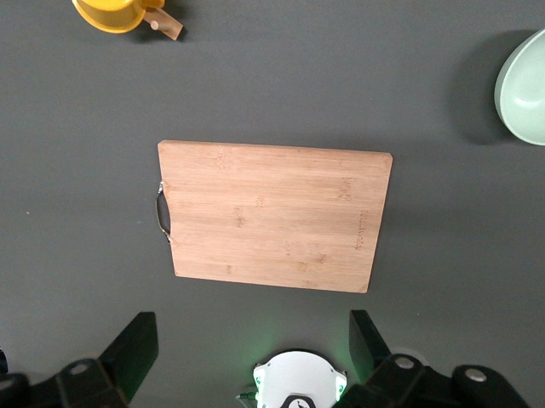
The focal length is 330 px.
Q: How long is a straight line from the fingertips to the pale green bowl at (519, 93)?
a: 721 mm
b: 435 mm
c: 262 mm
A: b
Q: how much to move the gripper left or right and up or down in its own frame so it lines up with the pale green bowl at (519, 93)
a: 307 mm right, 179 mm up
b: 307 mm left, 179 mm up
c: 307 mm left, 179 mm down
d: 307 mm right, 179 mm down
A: a
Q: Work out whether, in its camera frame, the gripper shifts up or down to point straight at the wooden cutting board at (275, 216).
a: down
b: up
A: b
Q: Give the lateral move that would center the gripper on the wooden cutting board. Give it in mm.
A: 10 mm right
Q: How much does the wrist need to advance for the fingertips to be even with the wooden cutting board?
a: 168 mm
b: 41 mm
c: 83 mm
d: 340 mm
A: d
